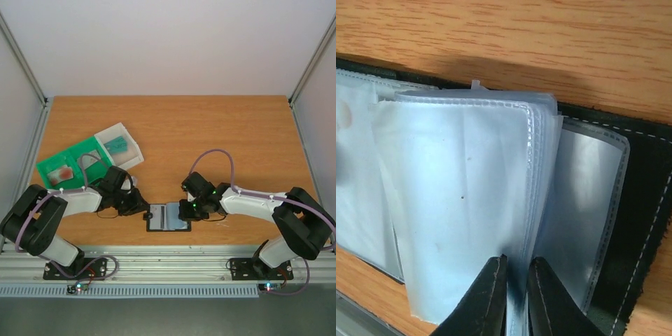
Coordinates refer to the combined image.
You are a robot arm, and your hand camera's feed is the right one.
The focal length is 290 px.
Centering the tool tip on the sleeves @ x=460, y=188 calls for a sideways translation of 1.8 cm to the left.
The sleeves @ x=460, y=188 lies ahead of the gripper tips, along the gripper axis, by 0.7 cm.
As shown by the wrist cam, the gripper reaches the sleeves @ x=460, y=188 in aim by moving up.
